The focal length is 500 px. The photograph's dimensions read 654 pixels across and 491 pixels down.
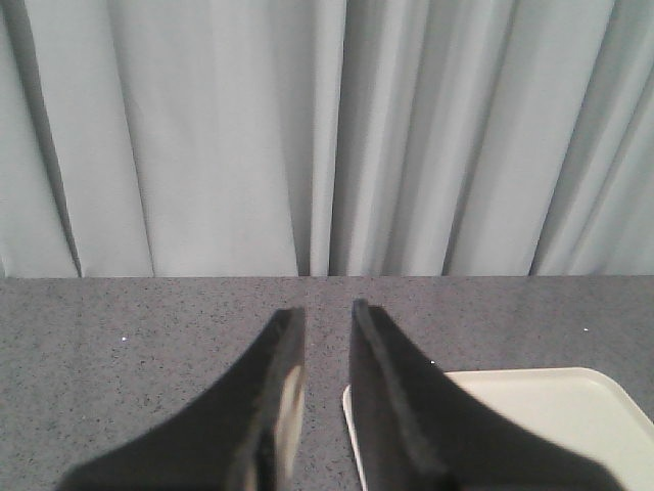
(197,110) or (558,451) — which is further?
(197,110)

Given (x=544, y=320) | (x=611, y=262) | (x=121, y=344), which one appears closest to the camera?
(x=121, y=344)

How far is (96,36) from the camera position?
51.2cm

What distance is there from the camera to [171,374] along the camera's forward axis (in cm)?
51.5

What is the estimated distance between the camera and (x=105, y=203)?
1.960 ft

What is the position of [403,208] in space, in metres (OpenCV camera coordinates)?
(0.107, -0.021, 0.713)

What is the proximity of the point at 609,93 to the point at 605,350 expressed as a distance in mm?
323

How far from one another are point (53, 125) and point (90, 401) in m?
0.288

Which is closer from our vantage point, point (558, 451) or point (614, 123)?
point (558, 451)

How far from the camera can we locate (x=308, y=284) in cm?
67.9

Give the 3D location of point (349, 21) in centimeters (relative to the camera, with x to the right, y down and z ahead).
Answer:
(2.5, -22.9, 57.5)

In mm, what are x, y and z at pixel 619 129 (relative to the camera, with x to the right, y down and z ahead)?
(385, -123, 666)

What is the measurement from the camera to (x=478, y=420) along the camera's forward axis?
2.74 inches

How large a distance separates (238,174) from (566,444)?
0.451 metres

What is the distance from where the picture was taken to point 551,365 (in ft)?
1.896

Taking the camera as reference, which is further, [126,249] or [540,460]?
[126,249]

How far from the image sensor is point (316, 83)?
58.2 cm

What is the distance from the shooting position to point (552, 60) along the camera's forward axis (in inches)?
24.36

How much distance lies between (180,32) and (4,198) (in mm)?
279

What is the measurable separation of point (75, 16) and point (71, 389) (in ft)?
1.188

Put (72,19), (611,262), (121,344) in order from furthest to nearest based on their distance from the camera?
1. (611,262)
2. (121,344)
3. (72,19)

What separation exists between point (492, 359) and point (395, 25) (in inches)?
15.59

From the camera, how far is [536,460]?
6.0cm
